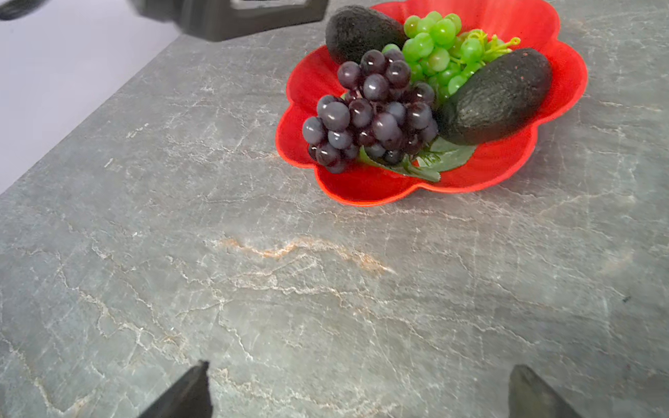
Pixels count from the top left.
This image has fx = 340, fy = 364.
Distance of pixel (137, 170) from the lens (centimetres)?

45.2cm from the camera.

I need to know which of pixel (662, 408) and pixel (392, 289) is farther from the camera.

Pixel (392, 289) is the farther one.

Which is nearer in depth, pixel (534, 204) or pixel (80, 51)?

The nearer one is pixel (534, 204).

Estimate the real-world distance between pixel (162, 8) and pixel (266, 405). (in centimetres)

~22.8cm

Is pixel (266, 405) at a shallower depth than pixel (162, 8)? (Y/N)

N.

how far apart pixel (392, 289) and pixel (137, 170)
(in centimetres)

Around 36.8cm, point to point.

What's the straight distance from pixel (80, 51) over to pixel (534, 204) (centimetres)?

The distance is about 69.7cm.

